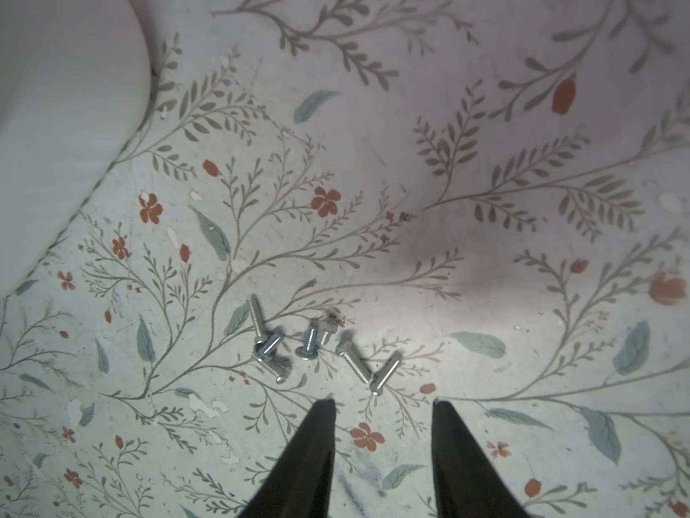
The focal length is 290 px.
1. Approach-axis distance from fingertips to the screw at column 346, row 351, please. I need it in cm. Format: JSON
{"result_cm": 4.7}
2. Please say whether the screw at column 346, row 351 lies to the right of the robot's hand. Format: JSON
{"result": false}
